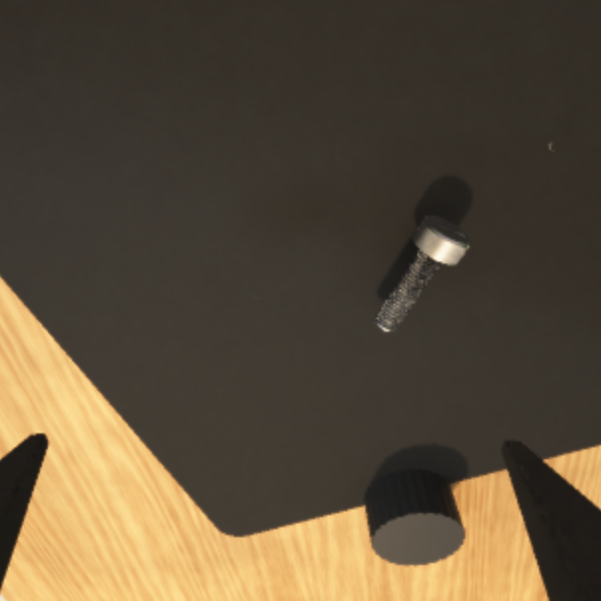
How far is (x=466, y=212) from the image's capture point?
0.256 metres

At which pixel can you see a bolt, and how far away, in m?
(434,250), 0.242 m

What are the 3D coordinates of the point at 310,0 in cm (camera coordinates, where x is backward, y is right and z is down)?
(-19.9, 0.3, -11.1)

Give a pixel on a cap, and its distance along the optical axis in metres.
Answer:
[414, 518], 0.344 metres

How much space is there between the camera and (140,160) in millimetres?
232

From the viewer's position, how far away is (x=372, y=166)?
0.788ft

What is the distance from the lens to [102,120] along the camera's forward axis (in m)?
0.221

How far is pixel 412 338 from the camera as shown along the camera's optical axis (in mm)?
300

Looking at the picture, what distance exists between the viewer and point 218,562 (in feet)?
1.403

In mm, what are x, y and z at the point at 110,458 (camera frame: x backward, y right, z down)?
(-352, -121, 99)

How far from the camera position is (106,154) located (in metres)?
0.230

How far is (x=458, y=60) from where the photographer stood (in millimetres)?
216
